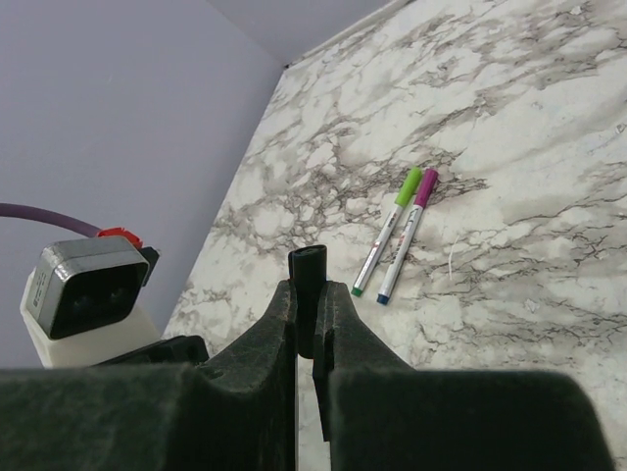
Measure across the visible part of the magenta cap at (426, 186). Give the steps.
Physical span ≈ 3.8 cm
Endpoints: (419, 205), (433, 169)
Span in pixels = sqrt((433 - 419)^2 + (205 - 169)^2) = 39 px
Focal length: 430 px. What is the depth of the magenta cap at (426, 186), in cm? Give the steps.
Distance from the camera = focal length * physical span / span in pixels = 430 * 3.8 / 39 = 41.9 cm
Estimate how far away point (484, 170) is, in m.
0.38
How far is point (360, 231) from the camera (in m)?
0.46
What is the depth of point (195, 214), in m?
0.80
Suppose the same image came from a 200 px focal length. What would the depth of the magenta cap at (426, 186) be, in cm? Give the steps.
Distance from the camera = focal length * physical span / span in pixels = 200 * 3.8 / 39 = 19.5 cm
